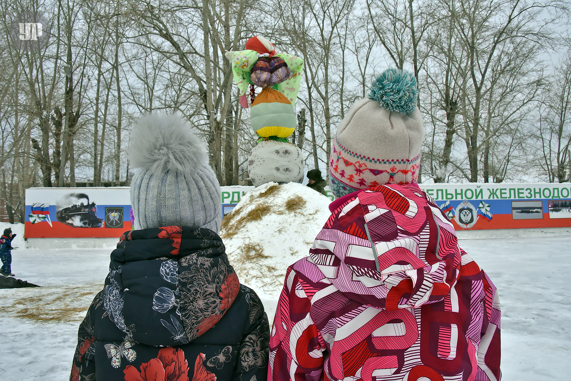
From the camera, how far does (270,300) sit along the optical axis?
3.93 metres

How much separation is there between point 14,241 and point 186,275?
42.2 feet

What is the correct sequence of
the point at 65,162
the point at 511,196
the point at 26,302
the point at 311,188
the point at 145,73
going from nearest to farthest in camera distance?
the point at 26,302, the point at 311,188, the point at 511,196, the point at 65,162, the point at 145,73

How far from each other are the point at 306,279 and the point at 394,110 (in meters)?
0.61

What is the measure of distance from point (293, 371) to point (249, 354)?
17 cm

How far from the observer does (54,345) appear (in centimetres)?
310

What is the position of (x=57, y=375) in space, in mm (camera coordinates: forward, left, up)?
(2549, 1700, -1379)

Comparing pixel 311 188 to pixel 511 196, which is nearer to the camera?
pixel 311 188

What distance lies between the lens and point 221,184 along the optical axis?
13703 millimetres

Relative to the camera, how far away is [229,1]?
11.2 meters

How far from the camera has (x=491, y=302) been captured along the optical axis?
108 cm

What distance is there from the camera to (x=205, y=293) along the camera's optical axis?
1014 millimetres

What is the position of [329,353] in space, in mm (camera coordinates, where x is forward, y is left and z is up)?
(1011, -130, -483)

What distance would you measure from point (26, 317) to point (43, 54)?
1499 centimetres

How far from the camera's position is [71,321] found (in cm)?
378

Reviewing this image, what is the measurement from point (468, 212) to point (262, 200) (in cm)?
836

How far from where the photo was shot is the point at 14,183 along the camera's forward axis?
939 inches

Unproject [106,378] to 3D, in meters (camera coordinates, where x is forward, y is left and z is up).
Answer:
(1.02, 0.54, -0.56)

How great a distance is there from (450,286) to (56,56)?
58.5ft

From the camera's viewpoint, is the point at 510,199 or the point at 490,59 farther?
the point at 490,59

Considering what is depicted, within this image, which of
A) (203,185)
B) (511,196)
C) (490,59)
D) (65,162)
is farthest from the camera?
(490,59)

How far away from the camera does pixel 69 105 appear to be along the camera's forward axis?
1326 cm

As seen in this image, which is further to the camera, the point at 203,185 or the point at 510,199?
the point at 510,199
